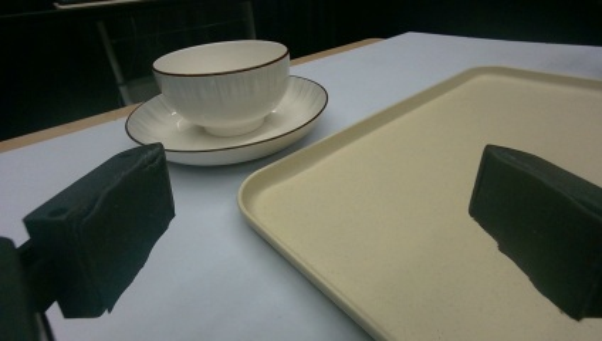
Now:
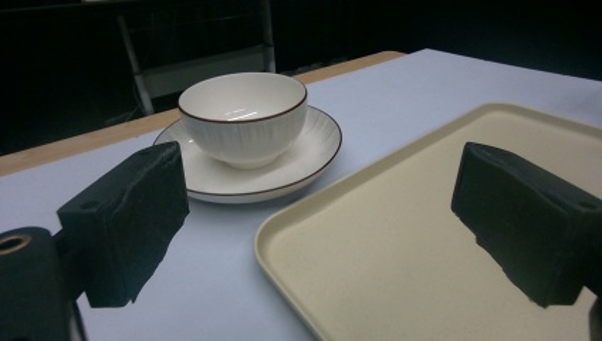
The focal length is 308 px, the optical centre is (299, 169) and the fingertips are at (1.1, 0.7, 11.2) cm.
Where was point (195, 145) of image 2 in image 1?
[176, 116]
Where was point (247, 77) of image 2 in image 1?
[227, 45]
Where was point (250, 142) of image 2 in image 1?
[230, 97]
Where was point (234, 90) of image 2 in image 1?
[214, 55]
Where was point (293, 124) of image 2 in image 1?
[274, 81]
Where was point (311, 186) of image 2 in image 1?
[298, 144]
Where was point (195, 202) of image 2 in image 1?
[177, 167]
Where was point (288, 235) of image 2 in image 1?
[276, 191]
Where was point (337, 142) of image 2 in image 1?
[323, 101]
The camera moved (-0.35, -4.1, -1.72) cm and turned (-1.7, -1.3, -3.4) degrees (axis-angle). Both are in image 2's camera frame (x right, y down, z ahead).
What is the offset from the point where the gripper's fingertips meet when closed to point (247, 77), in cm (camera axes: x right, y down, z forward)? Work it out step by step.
Match in image 1: (227, 45)
Lens distortion: small
Corrected for the turn = (227, 45) rotated by (1.7, 1.3, 3.4) degrees = (241, 31)
Parallax in y = 31 - 77 = -46 px
Pixels from centre = 31 - 169 = -138 px
Depth = (focal length · move down - pixels from centre · move ahead) / parallax = (308 · (-4.1) - (-138) · (-1.72)) / (-46) = (-1262.8 - 237.36) / (-46) = -1500.16 / (-46) = 32.6 cm
Right of the camera = (x - centre x) · depth / focal length = (247 - 299) · 32.6 / 308 = -5.5 cm
Down from the camera = (y - centre y) · depth / focal length = (77 - 169) · 32.6 / 308 = -9.7 cm
Offset = (right, down, depth) - fingertips = (-5.5, -9.7, 32.6) - (1.1, 0.7, 11.2) = (-6.6, -10.4, 21.4) cm
Would closing now pinch that exact spot? no
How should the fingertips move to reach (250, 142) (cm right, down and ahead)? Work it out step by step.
Match in image 1: (230, 97)
Lens distortion: small
Corrected for the turn = (230, 97) rotated by (1.7, 1.3, 3.4) degrees = (241, 84)
Parallax in y = 84 - 142 = -58 px
Pixels from centre = 84 - 169 = -85 px
Depth = (focal length · move down - pixels from centre · move ahead) / parallax = (308 · (-4.1) - (-85) · (-1.72)) / (-58) = (-1262.8 - 146.2) / (-58) = -1409 / (-58) = 24.3 cm
Right of the camera = (x - centre x) · depth / focal length = (250 - 299) · 24.3 / 308 = -3.9 cm
Down from the camera = (y - centre y) · depth / focal length = (142 - 169) · 24.3 / 308 = -2.1 cm
Offset = (right, down, depth) - fingertips = (-3.9, -2.1, 24.3) - (1.1, 0.7, 11.2) = (-5.0, -2.8, 13.1) cm
Would closing now pinch that exact spot? no
